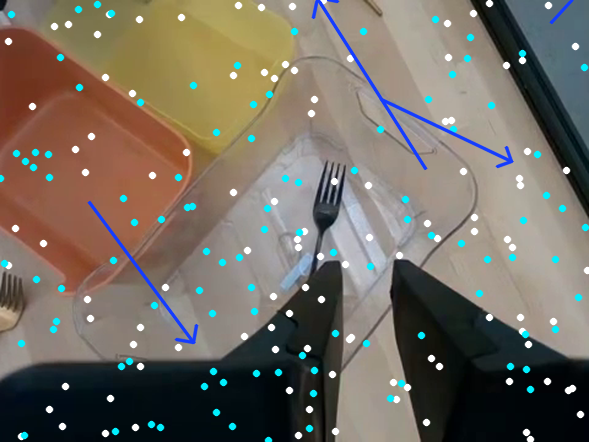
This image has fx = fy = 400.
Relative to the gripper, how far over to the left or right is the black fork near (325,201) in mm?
Left 12 mm
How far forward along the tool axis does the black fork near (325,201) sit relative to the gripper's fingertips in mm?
Around 264 mm
